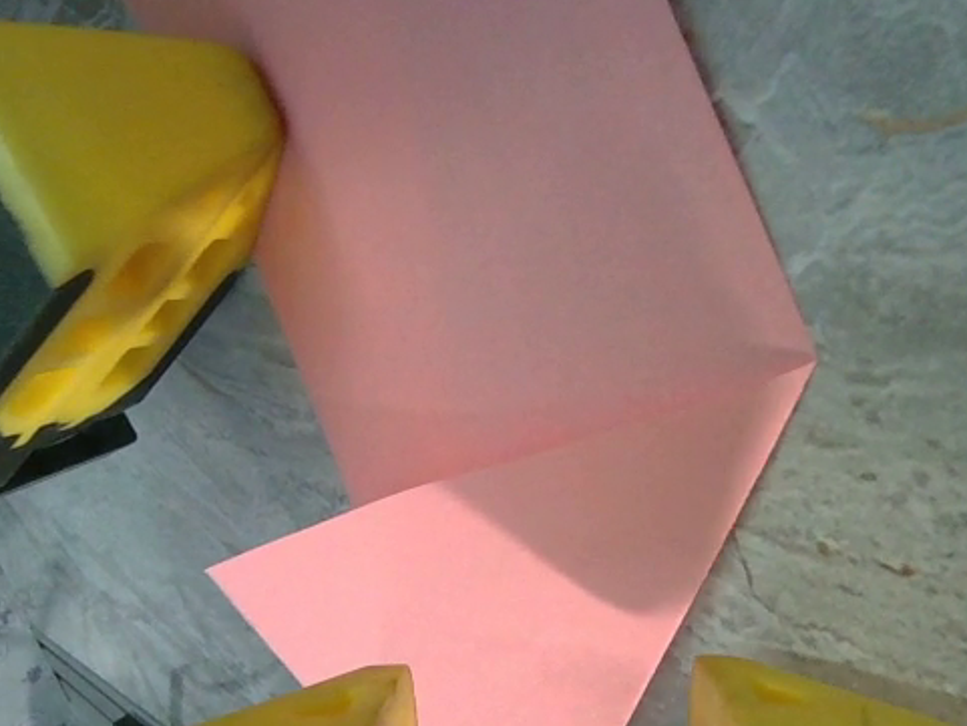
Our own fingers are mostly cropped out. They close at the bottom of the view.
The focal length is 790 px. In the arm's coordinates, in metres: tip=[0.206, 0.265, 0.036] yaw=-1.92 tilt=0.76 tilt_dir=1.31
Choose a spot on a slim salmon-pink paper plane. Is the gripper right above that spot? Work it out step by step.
Slim salmon-pink paper plane: at (535, 308)
Where the gripper would land: (658, 606)
Offset right in the image ≈ -0.020 m
Offset up in the image ≈ 0.038 m
Image right, in the arm's axes = (cos(yaw), sin(yaw)) = (cos(-1.92), sin(-1.92)) = (-0.342, -0.940)
Image up, in the arm's axes = (-sin(yaw), cos(yaw)) = (0.940, -0.342)
Move = offset right × image right + offset up × image up = -0.020 × (-0.342, -0.940) + 0.038 × (0.940, -0.342) = (0.043, 0.006) m
Target = tip + move = (0.206, 0.265) + (0.043, 0.006) = (0.249, 0.271) m
Length of the move = √(0.043² + 0.006²) = 0.043 m
Lined up (within 0.02 m)? 0.043 ≥ 0.02, so no
